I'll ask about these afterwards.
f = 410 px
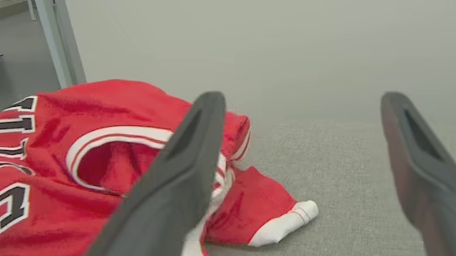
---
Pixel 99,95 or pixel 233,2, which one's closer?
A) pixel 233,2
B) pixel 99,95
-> B) pixel 99,95
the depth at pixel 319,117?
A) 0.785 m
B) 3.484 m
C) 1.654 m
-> A) 0.785 m
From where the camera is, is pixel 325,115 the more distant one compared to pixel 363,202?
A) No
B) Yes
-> B) Yes
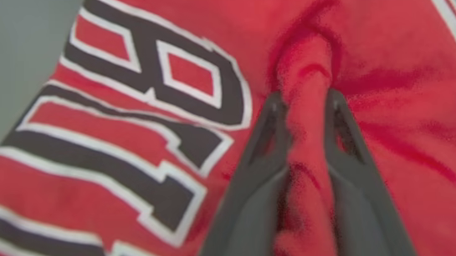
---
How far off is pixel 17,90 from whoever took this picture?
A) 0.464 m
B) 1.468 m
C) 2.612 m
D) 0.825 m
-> D) 0.825 m
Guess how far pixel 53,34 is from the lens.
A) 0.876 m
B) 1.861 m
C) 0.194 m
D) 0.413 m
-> A) 0.876 m
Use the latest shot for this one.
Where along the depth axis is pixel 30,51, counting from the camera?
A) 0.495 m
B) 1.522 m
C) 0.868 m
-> C) 0.868 m
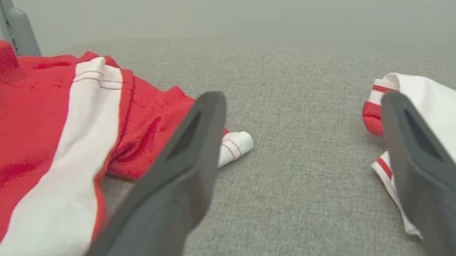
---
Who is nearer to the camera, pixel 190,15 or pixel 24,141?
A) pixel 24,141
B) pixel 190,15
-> A) pixel 24,141
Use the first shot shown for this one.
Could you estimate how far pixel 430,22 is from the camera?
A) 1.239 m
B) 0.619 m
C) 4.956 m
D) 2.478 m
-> B) 0.619 m
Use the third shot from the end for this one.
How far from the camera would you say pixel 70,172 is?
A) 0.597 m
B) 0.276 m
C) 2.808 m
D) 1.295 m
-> B) 0.276 m
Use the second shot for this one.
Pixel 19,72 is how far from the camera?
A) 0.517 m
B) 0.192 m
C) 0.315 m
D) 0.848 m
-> D) 0.848 m
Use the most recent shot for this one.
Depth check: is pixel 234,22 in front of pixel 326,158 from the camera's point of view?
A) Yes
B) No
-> B) No
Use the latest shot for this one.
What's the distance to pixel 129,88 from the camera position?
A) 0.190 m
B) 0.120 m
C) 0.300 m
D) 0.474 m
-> C) 0.300 m
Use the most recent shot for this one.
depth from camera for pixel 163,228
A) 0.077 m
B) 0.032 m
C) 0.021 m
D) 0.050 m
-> A) 0.077 m
